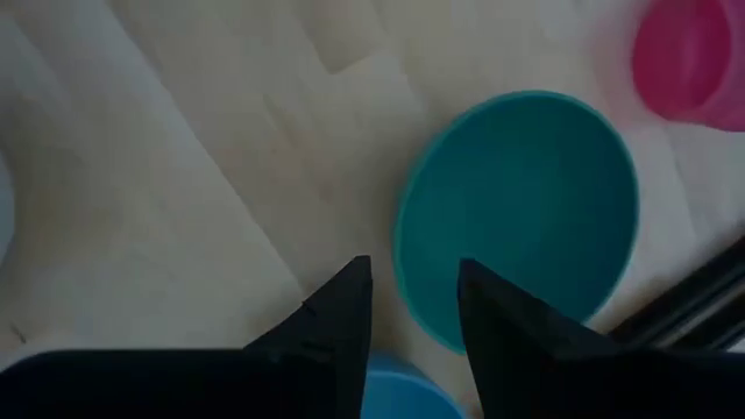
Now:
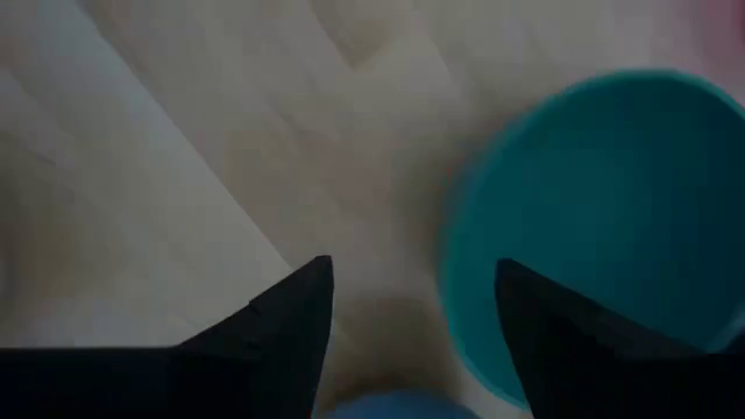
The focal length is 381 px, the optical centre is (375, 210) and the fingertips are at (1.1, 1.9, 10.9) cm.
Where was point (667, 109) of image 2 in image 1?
[565, 125]
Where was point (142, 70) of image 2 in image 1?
[157, 63]
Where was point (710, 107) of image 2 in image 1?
[592, 126]
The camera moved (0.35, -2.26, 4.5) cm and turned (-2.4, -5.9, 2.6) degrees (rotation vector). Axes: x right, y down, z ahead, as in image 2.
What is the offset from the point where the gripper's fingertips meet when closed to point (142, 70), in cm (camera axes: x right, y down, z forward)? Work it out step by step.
Match in image 1: (157, 63)
Lens distortion: small
Without the rotation = (157, 63) rotated by (2.4, 5.9, -2.6) degrees = (197, 62)
Shift in x = 197 - 142 = 55 px
Pixels from centre = 197 - 375 = -178 px
Depth = (focal length * move right - pixels from centre * move ahead) / shift = (381 * 0.35 - (-178) * 4.5) / 55 = (133.35 - (-801)) / 55 = 934.35 / 55 = 17.0 cm
Right of the camera: about -10.6 cm
Down from the camera: about -6.3 cm
From the fingertips = (right, down, depth) - fingertips = (-10.6, -6.3, 17.0) - (1.1, 1.9, 10.9) = (-11.7, -8.2, 6.1) cm
Would the fingertips close on that exact spot? no
